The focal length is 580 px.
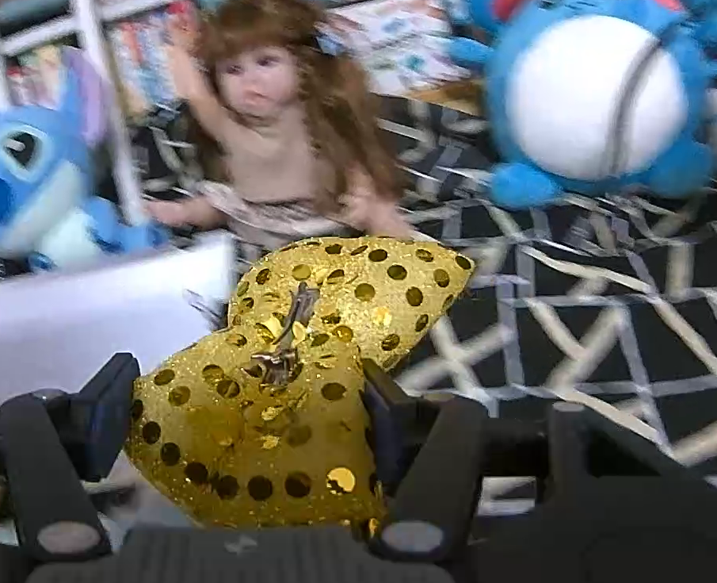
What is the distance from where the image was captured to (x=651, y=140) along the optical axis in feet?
1.362

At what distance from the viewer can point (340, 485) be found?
117 millimetres

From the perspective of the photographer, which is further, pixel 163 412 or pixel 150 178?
pixel 150 178

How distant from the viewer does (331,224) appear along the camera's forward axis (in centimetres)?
49.5

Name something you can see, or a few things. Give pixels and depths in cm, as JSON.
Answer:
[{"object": "gold sequinned puffy heart-shaped cushion", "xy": [290, 363], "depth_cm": 13.2}]

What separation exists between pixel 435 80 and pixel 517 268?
26.7 cm

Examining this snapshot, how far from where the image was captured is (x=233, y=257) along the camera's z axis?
17.19 inches

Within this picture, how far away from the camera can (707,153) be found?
41.5 cm

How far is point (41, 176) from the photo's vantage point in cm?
42.3

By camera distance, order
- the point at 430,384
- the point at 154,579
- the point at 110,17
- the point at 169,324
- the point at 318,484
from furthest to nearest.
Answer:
the point at 110,17 → the point at 169,324 → the point at 430,384 → the point at 318,484 → the point at 154,579

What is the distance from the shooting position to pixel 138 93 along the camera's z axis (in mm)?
547

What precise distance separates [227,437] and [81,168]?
0.409m

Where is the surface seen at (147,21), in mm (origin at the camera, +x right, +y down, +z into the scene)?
(-205, -271, 521)

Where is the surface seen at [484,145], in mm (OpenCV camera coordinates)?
(126, -138, 558)

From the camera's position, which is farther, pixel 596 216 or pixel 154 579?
pixel 596 216

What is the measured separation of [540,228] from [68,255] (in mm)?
391

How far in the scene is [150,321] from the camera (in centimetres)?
41.4

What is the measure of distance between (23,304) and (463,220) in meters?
0.384
